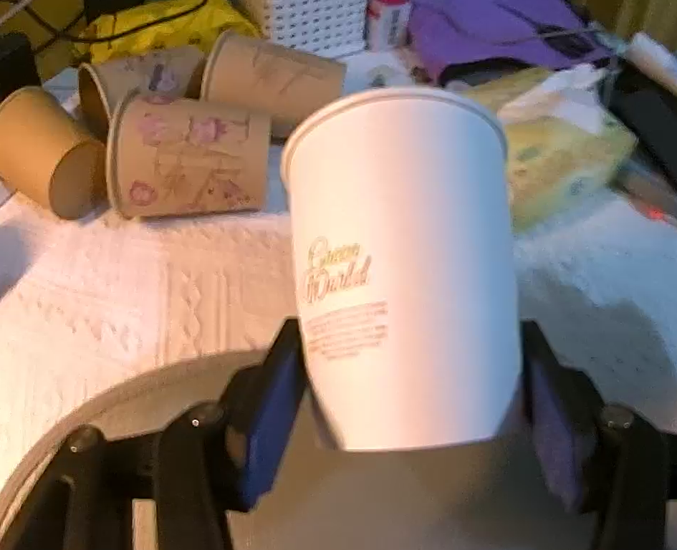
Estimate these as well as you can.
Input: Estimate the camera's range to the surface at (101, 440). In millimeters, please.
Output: About 78mm from the camera.
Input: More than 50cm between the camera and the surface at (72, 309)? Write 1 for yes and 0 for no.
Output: 0
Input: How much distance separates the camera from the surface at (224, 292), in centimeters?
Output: About 21.7cm from the camera.
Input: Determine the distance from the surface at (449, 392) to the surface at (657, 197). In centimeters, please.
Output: 25.8cm
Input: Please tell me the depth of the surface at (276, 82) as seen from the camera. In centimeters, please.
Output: 23.8cm, roughly.
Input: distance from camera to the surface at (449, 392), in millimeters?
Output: The surface at (449, 392) sits about 87mm away.
